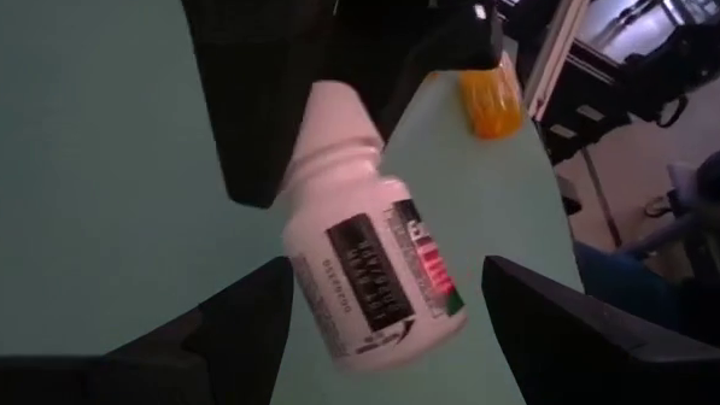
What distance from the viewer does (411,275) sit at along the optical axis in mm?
90

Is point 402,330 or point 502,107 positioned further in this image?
point 502,107

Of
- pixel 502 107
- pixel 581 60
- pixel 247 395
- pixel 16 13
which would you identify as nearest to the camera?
pixel 247 395

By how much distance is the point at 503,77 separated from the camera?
325 millimetres

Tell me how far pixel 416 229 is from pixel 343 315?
0.027 metres

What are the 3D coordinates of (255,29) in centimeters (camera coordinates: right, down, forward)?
(-2.2, -3.6, 8.1)

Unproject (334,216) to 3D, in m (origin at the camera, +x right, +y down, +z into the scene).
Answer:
(-0.006, 0.003, 0.092)

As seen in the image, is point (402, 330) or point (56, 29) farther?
point (56, 29)

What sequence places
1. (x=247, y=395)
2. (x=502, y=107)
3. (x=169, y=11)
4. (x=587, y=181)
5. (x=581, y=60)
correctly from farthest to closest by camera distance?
(x=587, y=181) → (x=581, y=60) → (x=502, y=107) → (x=169, y=11) → (x=247, y=395)

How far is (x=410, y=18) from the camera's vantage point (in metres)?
0.130

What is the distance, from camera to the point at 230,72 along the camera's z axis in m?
0.085

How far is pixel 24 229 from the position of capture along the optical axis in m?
0.157

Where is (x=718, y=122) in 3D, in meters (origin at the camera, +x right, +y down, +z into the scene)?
(2.116, -0.474, 2.322)

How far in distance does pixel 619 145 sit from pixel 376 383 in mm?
2652

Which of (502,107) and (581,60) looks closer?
(502,107)

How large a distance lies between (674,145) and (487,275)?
296.7cm

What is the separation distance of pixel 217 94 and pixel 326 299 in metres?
0.053

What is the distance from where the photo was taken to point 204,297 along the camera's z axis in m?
0.179

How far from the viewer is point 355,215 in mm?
91

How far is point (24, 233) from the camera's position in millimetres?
157

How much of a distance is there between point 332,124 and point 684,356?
7.8 centimetres

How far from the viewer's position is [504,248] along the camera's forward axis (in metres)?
0.291

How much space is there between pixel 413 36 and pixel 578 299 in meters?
0.094
